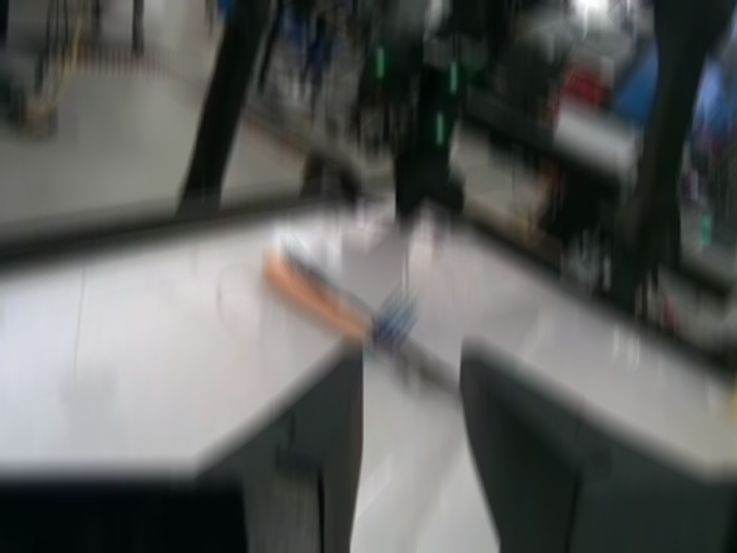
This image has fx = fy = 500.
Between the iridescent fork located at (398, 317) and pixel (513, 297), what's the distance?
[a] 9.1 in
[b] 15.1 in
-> a
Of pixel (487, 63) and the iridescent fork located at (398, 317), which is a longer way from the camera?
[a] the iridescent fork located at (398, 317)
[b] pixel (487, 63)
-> b
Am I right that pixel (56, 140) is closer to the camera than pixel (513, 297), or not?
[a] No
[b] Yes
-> a
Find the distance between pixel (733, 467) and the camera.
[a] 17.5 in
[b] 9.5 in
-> a
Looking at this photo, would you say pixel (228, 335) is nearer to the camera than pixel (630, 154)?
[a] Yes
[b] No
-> a
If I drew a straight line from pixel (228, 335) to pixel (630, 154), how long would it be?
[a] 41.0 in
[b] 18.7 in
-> a
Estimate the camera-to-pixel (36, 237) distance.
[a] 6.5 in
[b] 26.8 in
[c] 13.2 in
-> c
